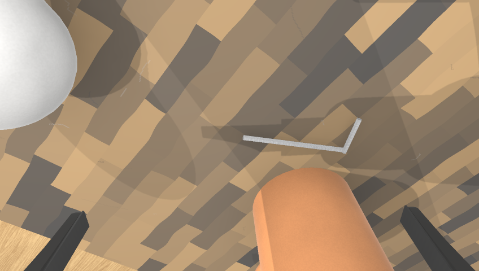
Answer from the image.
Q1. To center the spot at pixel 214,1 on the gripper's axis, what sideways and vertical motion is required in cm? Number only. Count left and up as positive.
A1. (1.2, 6.3)

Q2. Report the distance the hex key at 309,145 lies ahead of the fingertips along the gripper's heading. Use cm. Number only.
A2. 7.5

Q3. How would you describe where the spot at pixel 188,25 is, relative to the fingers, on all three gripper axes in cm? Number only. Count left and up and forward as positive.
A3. (2.5, 5.3, 6.7)

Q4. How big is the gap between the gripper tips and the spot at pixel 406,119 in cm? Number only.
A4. 12.5

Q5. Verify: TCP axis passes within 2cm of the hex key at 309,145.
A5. Nope.

